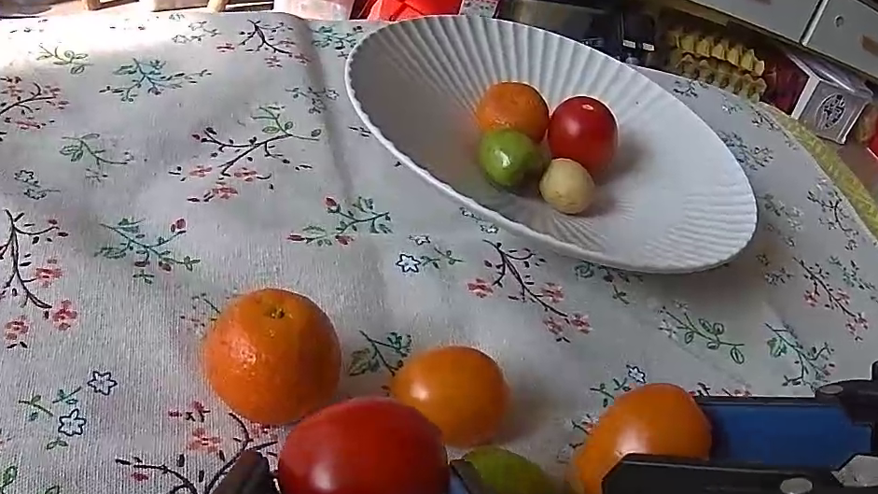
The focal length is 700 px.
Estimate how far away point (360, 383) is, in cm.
23.5
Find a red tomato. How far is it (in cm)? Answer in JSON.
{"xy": [362, 472], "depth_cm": 13.3}
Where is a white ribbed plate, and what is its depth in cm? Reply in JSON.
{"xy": [678, 206], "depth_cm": 31.6}
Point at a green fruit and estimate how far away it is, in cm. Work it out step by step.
Location: (512, 160)
Edge pixels: (480, 138), (533, 176)
Size in pixels = √((533 - 480)² + (176 - 138)²) = 65 px
Actual size ≈ 3.0 cm
Distance = focal length × actual size / size in pixels = 700 × 3.0 / 65 = 32.3 cm
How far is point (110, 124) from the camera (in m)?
0.31
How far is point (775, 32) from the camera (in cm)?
123.3
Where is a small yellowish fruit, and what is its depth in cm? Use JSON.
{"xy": [569, 189], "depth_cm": 30.6}
